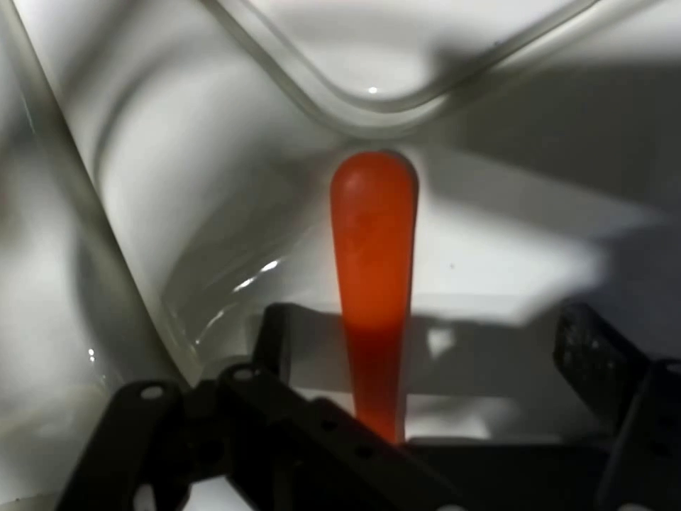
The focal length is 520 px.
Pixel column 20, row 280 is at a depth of 6 in.
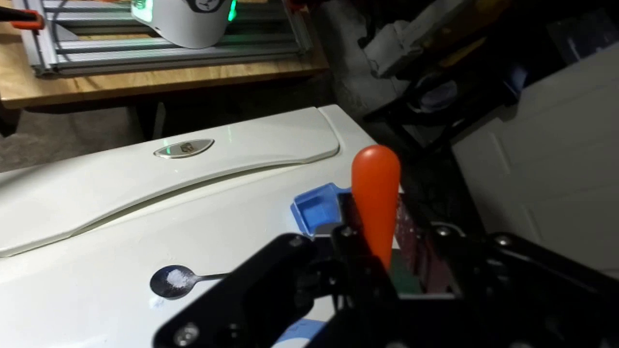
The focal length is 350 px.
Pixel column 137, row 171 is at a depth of 20 in.
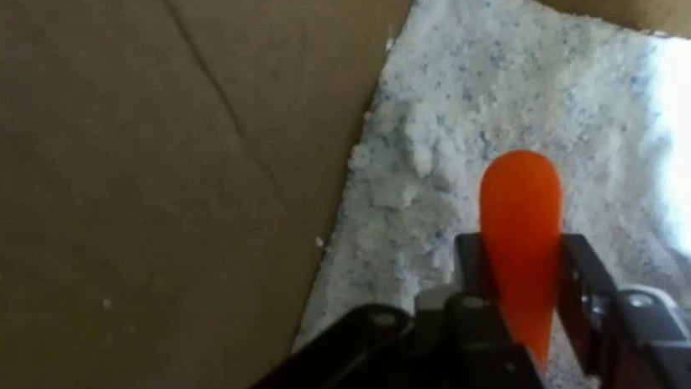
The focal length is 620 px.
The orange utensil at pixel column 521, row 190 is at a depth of 6 in.
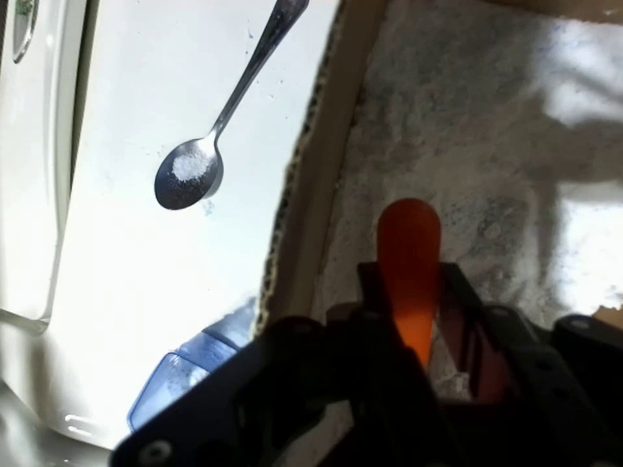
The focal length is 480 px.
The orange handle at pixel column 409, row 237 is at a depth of 6 in.
